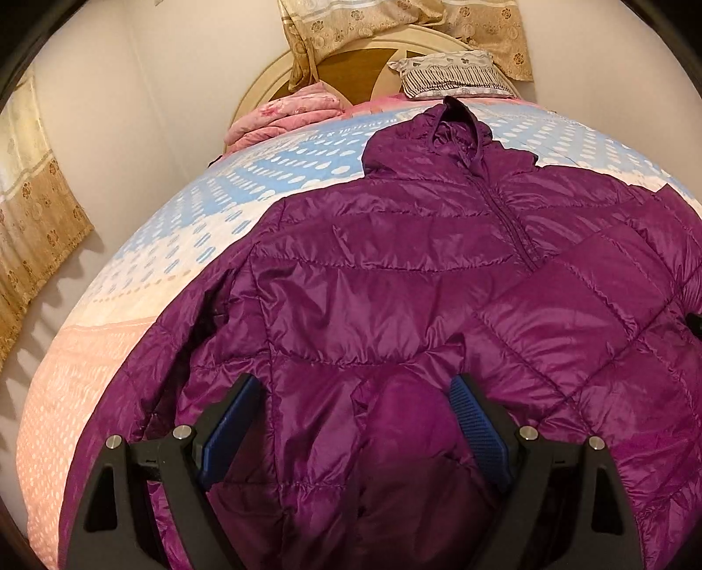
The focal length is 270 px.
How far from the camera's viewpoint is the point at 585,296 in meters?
0.10

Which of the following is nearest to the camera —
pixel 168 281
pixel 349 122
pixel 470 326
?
pixel 470 326

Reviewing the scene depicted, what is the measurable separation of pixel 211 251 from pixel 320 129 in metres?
0.74

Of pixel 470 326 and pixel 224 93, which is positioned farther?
pixel 224 93

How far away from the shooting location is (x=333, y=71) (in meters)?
1.14

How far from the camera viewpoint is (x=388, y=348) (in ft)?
0.40

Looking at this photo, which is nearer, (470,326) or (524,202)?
(470,326)

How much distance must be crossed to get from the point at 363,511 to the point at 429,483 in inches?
0.98

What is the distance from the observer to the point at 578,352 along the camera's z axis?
0.09m

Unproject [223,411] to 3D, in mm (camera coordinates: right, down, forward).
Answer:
(-44, 37, 78)

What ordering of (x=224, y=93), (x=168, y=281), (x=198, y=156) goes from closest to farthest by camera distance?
(x=168, y=281) → (x=224, y=93) → (x=198, y=156)

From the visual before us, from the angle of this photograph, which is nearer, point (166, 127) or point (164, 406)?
point (164, 406)

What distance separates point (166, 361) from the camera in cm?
12.6

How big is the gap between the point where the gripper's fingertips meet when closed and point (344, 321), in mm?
26

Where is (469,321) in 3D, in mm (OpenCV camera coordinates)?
(55, 9, 121)

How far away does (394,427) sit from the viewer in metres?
0.09

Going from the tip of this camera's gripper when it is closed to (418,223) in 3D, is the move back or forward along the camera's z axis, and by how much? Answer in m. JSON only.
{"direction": "forward", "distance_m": 0.053}

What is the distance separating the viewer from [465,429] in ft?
0.29

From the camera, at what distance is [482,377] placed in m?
0.10

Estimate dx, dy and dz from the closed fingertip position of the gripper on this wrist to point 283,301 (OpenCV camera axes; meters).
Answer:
(-0.037, -0.035, 0.008)

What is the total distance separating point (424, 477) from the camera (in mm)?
77

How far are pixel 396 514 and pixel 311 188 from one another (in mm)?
375

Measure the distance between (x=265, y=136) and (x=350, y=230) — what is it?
3.840ft

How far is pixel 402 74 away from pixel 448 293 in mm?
1521

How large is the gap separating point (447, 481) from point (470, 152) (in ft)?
1.13

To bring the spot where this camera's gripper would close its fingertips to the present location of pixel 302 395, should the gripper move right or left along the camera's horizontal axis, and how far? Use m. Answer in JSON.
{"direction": "left", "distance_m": 0.021}

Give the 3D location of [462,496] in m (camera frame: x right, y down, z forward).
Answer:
(0.038, 0.067, 0.070)
